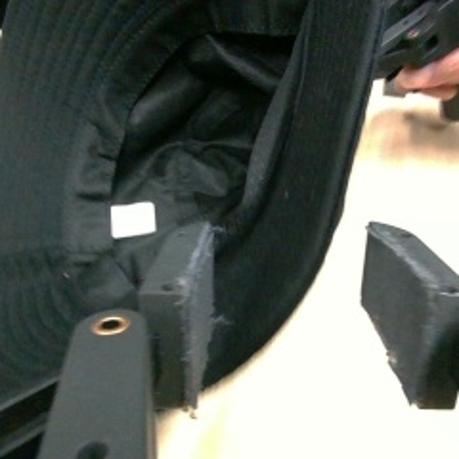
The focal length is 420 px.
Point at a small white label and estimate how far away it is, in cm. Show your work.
Location: (132, 217)
Endpoints: (112, 222), (154, 218)
Size in the image = √((154 - 112)² + (222 - 218)²) = 42 px
True size ≈ 2.9 cm
Distance from the camera = focal length × true size / size in the image = 420 × 2.9 / 42 = 29.0 cm
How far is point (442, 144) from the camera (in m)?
0.333
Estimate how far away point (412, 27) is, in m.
0.245
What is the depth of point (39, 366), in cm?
22.5
